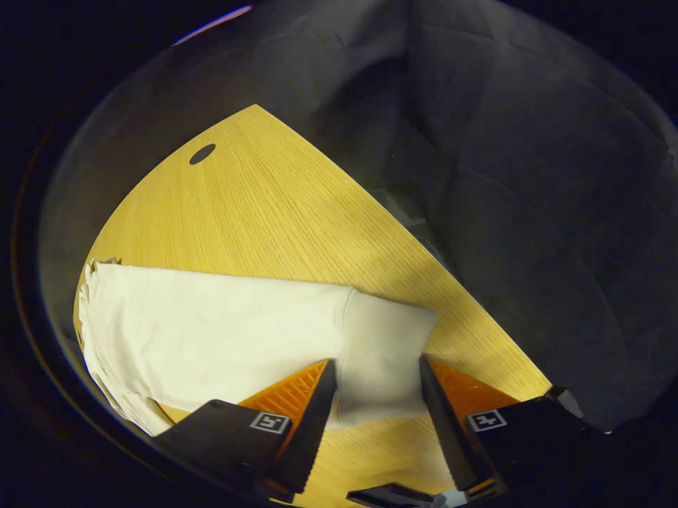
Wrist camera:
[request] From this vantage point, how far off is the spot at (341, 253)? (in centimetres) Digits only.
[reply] 17.3
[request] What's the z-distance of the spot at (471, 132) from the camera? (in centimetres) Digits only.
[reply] 30.6
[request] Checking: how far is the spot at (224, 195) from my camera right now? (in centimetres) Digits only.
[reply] 23.6
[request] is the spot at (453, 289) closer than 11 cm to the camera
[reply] no
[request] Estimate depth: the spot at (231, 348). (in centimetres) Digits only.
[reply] 14.7
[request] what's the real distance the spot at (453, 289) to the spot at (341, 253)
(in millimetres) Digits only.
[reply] 89
